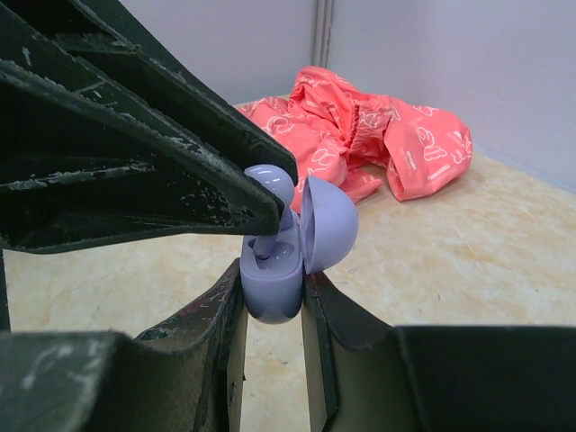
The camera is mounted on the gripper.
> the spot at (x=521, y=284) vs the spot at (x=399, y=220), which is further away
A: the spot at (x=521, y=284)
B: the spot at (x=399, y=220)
B
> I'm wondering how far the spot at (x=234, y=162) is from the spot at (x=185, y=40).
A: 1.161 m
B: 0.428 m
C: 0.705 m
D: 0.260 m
C
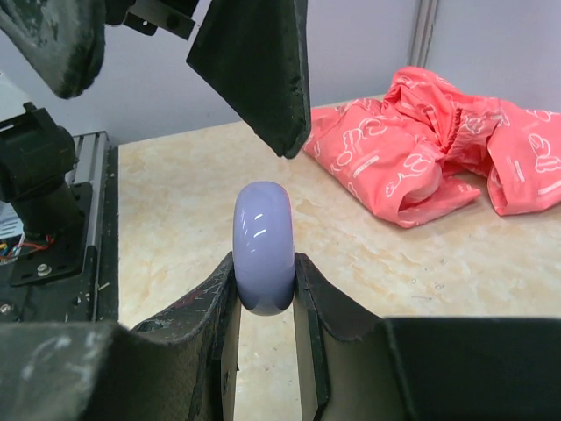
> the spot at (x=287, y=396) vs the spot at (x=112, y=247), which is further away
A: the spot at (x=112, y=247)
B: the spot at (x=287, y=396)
A
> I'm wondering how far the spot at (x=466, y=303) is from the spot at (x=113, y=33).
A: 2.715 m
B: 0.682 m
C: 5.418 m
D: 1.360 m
B
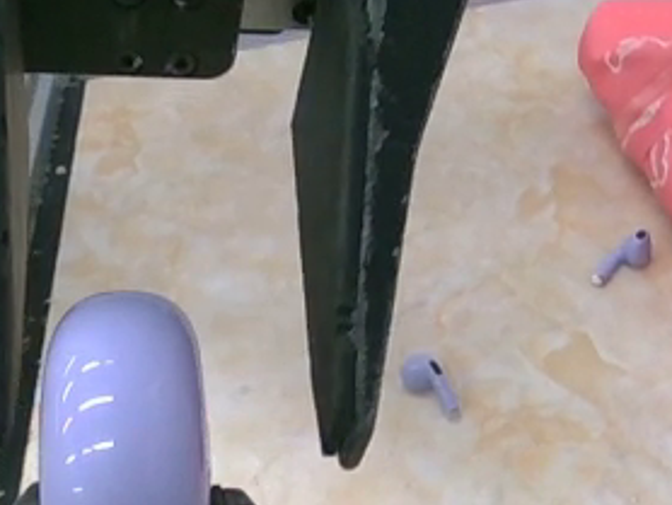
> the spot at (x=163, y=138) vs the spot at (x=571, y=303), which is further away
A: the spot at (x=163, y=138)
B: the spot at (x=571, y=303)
A
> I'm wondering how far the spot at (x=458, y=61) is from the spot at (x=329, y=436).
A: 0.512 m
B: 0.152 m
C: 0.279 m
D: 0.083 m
A
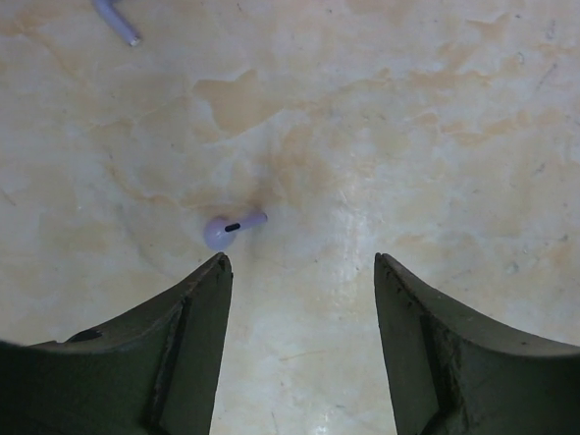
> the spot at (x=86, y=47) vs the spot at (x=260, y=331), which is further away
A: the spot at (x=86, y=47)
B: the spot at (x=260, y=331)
B
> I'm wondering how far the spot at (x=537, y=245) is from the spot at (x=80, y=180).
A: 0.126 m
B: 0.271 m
B
